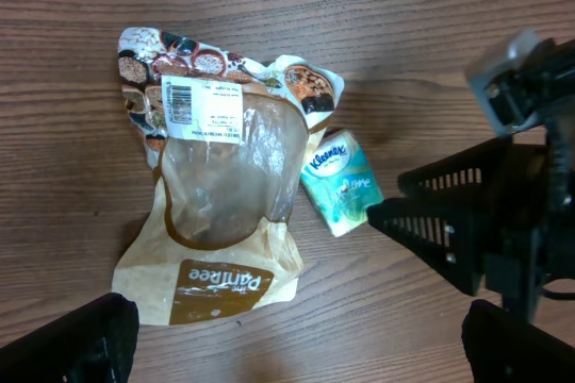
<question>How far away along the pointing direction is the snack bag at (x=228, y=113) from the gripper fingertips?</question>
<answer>14.8 centimetres</answer>
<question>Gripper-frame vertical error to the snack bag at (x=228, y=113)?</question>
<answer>up 2.1 centimetres</answer>
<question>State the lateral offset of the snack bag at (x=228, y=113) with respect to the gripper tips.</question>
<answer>left 4.4 centimetres</answer>
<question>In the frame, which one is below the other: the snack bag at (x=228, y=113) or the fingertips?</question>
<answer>the fingertips</answer>
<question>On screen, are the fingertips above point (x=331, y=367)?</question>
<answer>yes</answer>
